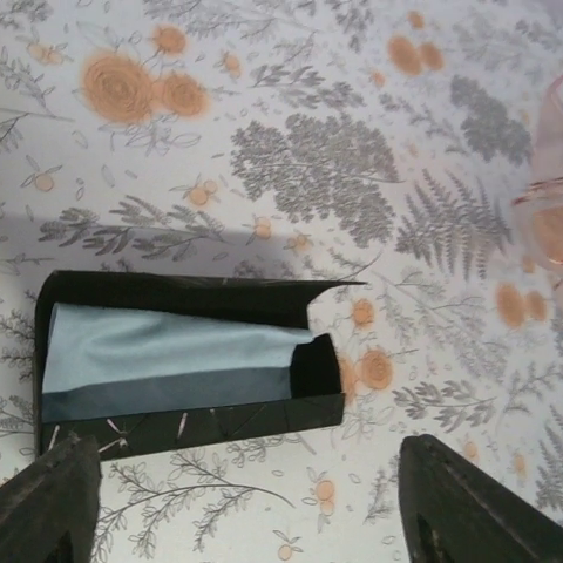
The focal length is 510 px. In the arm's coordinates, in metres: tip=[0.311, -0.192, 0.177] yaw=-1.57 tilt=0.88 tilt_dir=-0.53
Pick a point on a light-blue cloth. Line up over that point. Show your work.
Light-blue cloth: at (135, 360)
Going straight down, the gripper lands at: (60, 446)
Error right in the image ≈ 0.031 m
Error up in the image ≈ 0.041 m
Image right, in the arm's axes = (cos(yaw), sin(yaw)) = (cos(-1.57), sin(-1.57)) = (0.001, -1.000)
Image up, in the arm's axes = (-sin(yaw), cos(yaw)) = (1.000, 0.001)
Move = error right · image right + error up · image up = 0.031 · (0.001, -1.000) + 0.041 · (1.000, 0.001) = (0.041, -0.031) m
Goal = tip + move = (0.311, -0.192) + (0.041, -0.031) = (0.352, -0.223) m
Distance to move = √(0.041² + (-0.031)²) = 0.051 m
Lined up to begin with (within 0.02 m)? 0.051 ≥ 0.02, so no
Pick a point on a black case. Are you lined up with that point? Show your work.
Black case: at (266, 302)
Going straight down, the gripper lands at: (60, 446)
Error right in the image ≈ 0.093 m
Error up in the image ≈ 0.073 m
Image right, in the arm's axes = (cos(yaw), sin(yaw)) = (cos(-1.57), sin(-1.57)) = (0.001, -1.000)
Image up, in the arm's axes = (-sin(yaw), cos(yaw)) = (1.000, 0.001)
Move = error right · image right + error up · image up = 0.093 · (0.001, -1.000) + 0.073 · (1.000, 0.001) = (0.073, -0.093) m
Goal = tip + move = (0.311, -0.192) + (0.073, -0.093) = (0.384, -0.285) m
Distance to move = √(0.073² + (-0.093)²) = 0.118 m
Lined up (within 0.02 m)? 0.118 ≥ 0.02, so no
